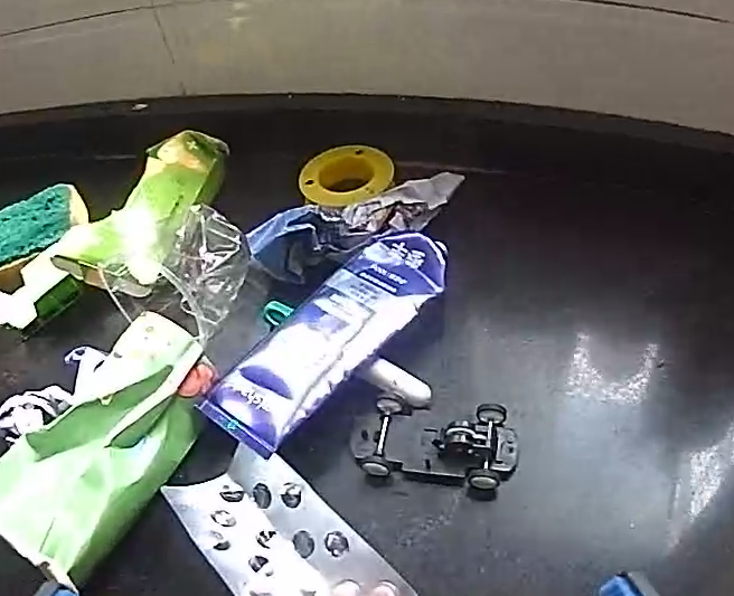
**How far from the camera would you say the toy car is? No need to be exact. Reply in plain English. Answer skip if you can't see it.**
Estimated at 30 centimeters.

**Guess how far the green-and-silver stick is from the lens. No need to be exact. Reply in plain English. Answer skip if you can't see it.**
skip

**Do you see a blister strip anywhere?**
Yes

